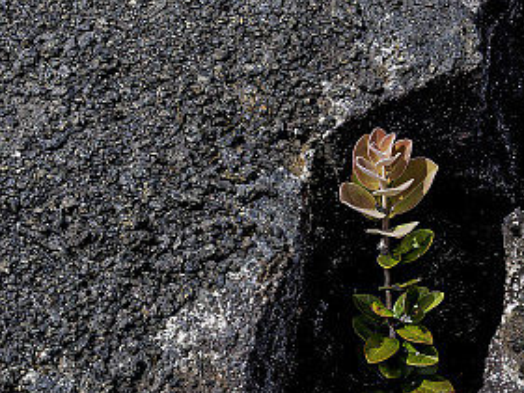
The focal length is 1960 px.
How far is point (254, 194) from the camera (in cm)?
94.8
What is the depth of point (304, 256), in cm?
94.6
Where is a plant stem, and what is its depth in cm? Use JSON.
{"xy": [379, 252], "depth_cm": 96.6}
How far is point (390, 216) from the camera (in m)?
0.944
